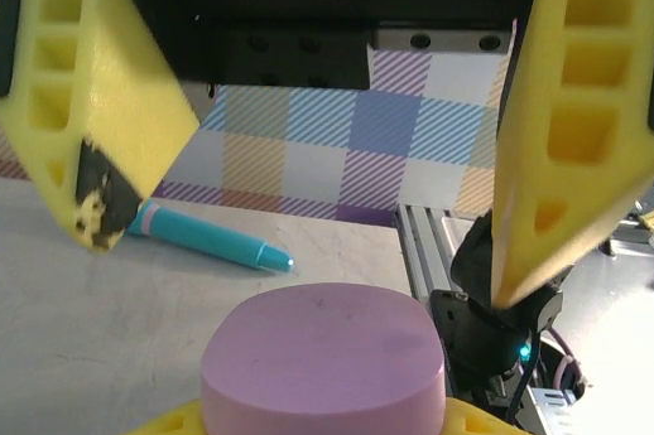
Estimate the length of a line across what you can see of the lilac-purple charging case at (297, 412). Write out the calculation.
True span ≈ 3.5 cm
Endpoints: (202, 412), (443, 412)
Span in the image = 443 − 202 = 241 px
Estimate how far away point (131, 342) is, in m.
0.447
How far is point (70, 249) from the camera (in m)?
0.546
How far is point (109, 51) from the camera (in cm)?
10.9
